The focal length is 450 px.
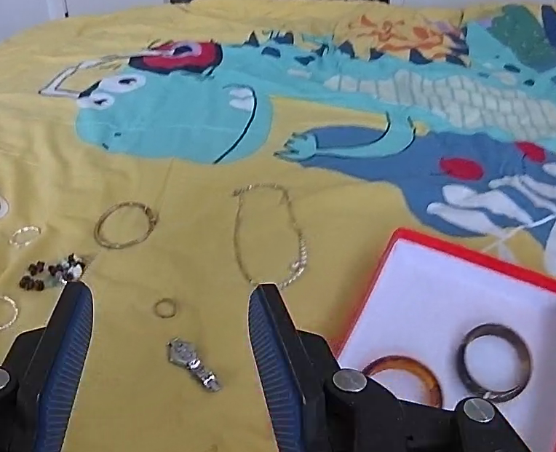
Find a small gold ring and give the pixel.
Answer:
[164, 307]

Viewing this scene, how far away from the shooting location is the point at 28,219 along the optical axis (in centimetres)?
46.9

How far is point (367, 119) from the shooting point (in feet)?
2.128

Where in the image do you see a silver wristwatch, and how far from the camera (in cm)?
(194, 360), 35.1 cm

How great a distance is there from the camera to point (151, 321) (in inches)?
14.89

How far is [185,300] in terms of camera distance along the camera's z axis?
15.81 inches

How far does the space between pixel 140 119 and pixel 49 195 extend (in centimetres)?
20.6

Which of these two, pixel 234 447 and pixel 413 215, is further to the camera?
pixel 413 215

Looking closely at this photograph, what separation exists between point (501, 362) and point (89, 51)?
3.287ft

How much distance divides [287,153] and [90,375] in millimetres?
368

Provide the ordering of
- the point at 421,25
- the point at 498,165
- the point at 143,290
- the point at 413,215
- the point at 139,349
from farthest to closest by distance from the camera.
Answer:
the point at 421,25 → the point at 498,165 → the point at 413,215 → the point at 143,290 → the point at 139,349

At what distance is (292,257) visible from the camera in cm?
44.4

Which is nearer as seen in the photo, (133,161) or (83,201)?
(83,201)

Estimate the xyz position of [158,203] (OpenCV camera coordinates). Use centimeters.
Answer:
(-13.7, -2.5, 50.3)

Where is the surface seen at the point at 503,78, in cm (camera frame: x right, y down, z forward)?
(48.0, -27.8, 80.5)

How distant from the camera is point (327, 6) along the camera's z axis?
113.5 cm

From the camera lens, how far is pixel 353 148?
1.929 ft

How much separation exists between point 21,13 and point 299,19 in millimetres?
1754

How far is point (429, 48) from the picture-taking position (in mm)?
898
